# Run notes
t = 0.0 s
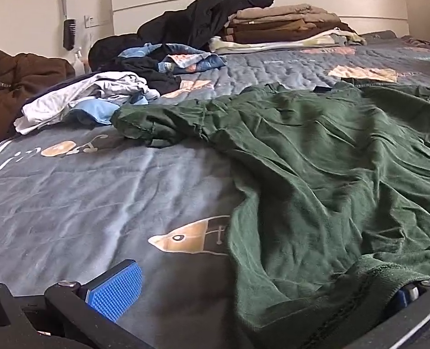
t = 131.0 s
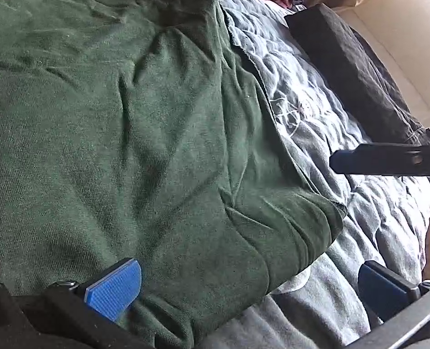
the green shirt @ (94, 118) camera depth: 6.1in
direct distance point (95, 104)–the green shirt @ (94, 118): 0.3in
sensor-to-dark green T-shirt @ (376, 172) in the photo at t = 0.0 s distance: 11.3in
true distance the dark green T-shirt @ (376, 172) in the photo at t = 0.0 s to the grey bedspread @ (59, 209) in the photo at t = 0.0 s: 12.6in
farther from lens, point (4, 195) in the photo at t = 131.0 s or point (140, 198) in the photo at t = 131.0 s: point (140, 198) in the photo at t = 131.0 s
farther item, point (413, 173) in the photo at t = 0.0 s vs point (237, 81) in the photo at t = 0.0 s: point (237, 81) in the photo at t = 0.0 s
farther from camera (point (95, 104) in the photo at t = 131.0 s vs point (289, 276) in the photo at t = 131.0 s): point (289, 276) in the photo at t = 131.0 s
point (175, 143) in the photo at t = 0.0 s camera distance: 18.0in
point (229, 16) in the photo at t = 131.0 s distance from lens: 16.7in
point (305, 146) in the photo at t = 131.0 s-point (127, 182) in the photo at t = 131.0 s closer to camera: point (127, 182) in the photo at t = 131.0 s
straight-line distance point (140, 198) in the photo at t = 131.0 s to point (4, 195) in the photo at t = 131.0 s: 2.6in
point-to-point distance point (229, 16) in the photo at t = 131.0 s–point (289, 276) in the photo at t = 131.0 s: 14.0in
